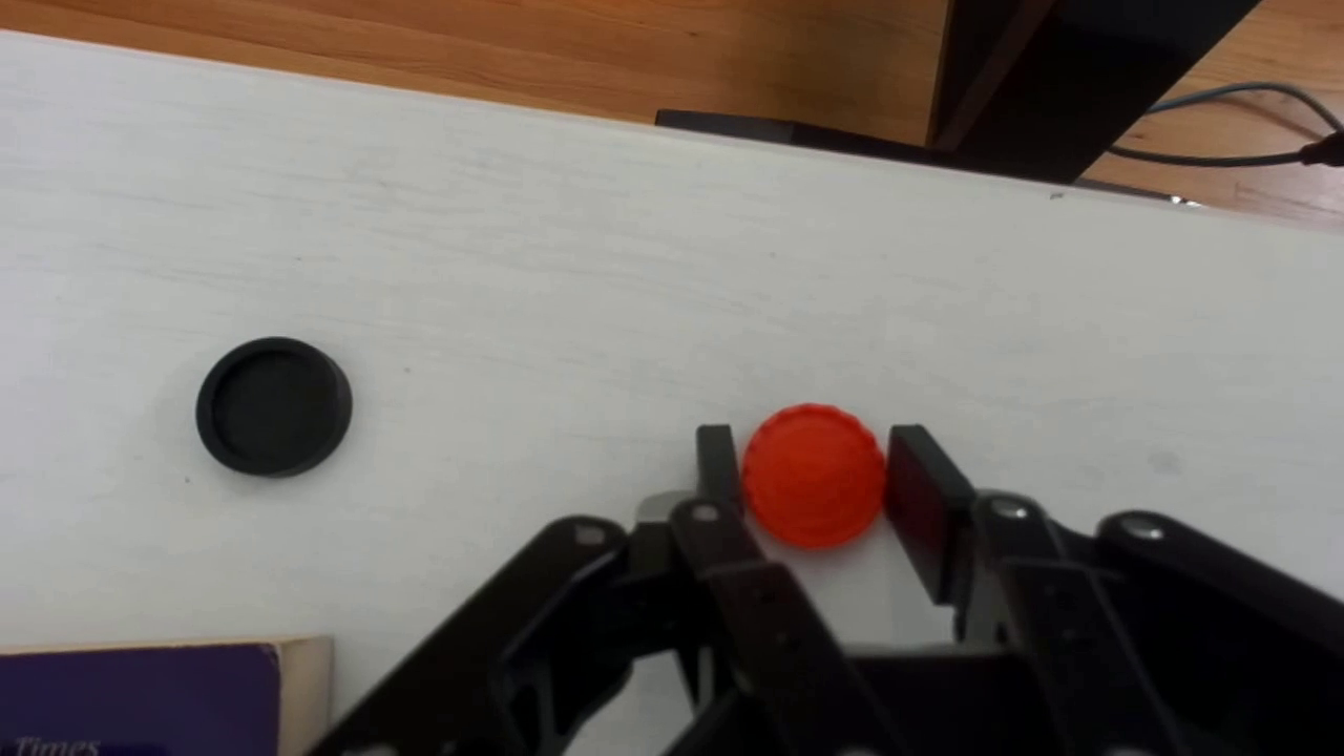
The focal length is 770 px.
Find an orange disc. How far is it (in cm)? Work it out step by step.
Pixel: (814, 465)
Endpoints: (813, 404), (813, 548)
Size in pixels = 548 - 404 = 144 px
Physical size ≈ 3.1 cm
Depth = focal length * physical size / size in pixels = 770 * 3.1 / 144 = 16.6 cm
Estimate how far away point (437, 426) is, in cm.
17.7
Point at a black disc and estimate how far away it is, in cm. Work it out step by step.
Pixel: (273, 402)
Endpoints: (274, 337), (274, 476)
Size in pixels = 476 - 337 = 139 px
Physical size ≈ 3.1 cm
Depth = focal length * physical size / size in pixels = 770 * 3.1 / 139 = 17.2 cm
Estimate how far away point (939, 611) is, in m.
0.169
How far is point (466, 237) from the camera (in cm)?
18.8
